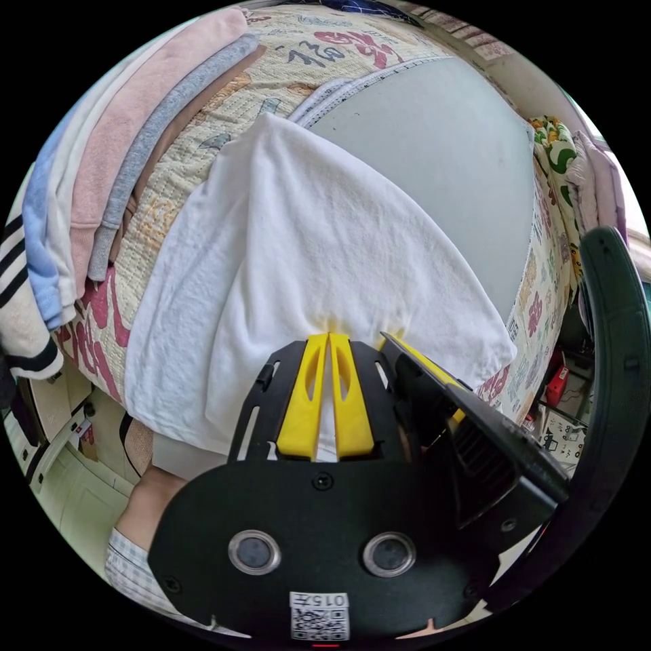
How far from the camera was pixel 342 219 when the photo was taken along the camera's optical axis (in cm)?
13.6

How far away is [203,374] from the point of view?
0.15 metres

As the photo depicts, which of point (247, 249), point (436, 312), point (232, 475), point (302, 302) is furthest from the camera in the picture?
point (436, 312)

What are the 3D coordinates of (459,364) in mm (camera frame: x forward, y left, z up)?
(215, -177, -44)

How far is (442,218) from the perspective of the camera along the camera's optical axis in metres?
0.17

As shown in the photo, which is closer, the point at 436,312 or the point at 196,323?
the point at 196,323

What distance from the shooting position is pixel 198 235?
0.12 m

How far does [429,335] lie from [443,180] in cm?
18.6

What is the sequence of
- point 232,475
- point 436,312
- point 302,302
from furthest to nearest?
point 436,312 > point 302,302 > point 232,475

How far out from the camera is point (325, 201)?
0.422 ft

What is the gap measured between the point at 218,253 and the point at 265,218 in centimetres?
4.6

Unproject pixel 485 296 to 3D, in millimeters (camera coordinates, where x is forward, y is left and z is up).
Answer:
(200, -214, 47)

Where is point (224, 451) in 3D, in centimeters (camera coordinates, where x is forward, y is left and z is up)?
(16.6, 11.2, -13.2)

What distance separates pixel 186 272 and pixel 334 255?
0.12m

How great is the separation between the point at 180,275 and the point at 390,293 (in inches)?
7.29

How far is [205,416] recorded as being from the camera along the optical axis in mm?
153

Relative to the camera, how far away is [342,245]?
0.14m

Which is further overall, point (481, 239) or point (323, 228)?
point (481, 239)

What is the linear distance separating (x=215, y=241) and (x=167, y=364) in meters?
0.12

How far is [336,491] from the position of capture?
0.139 ft

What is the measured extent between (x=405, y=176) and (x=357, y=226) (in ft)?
0.29

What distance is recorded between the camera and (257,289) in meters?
0.14

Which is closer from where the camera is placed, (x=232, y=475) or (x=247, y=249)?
(x=232, y=475)
